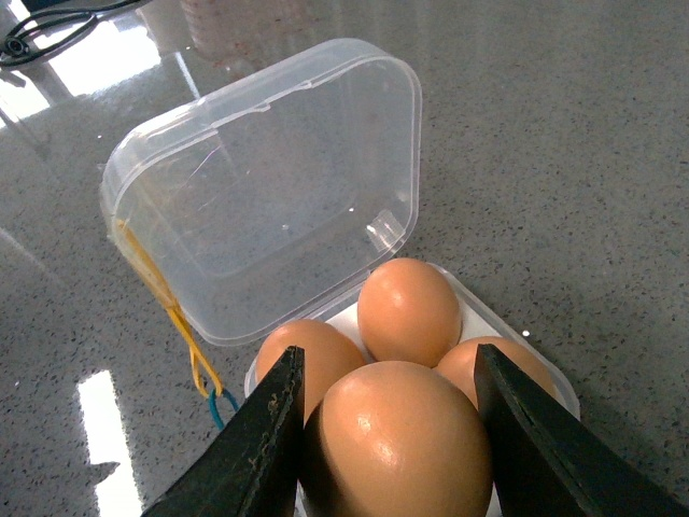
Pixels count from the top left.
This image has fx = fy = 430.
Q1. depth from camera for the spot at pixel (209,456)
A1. 6.6 cm

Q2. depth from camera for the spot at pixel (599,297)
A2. 20.5 cm

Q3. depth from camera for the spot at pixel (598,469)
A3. 6.3 cm

